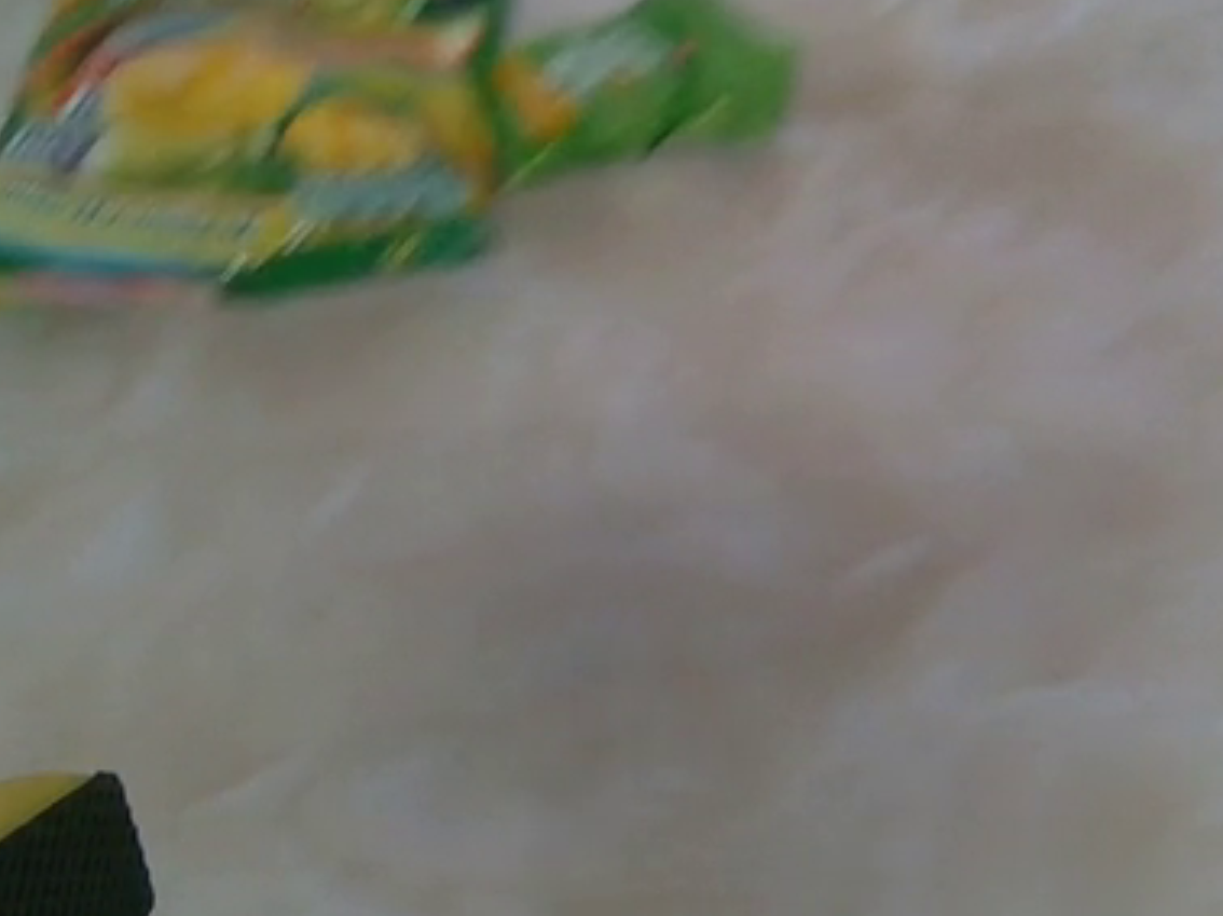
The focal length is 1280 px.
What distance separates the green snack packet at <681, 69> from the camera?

311 mm

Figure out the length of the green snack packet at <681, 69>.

74 mm

